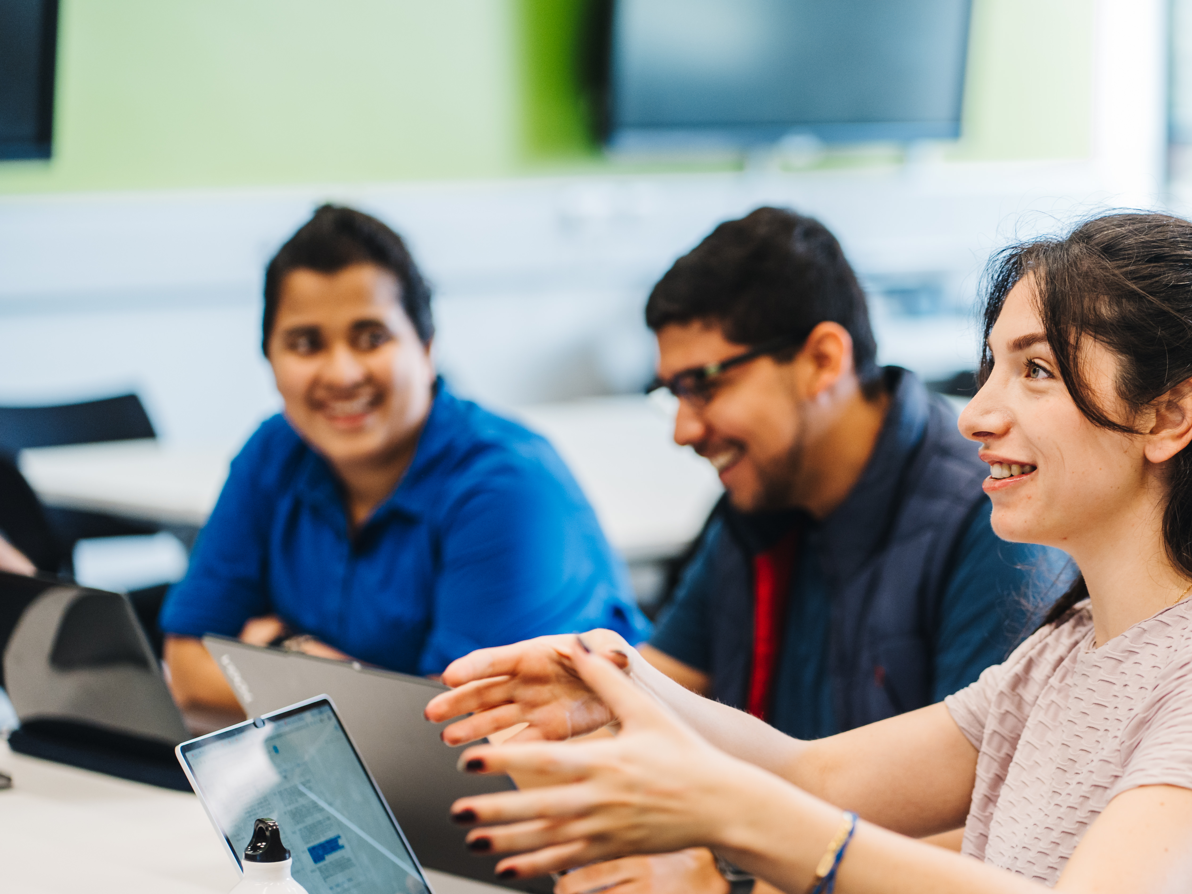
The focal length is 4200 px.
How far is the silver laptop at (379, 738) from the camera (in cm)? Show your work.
Edges: (206, 637), (496, 880)
Physical size ≈ 30.9 cm
Apparent size = √((496 − 206)² + (880 − 637)²) = 378 px
Distance from the camera = focal length × physical size / apparent size = 4200 × 30.9 / 378 = 343.3 cm
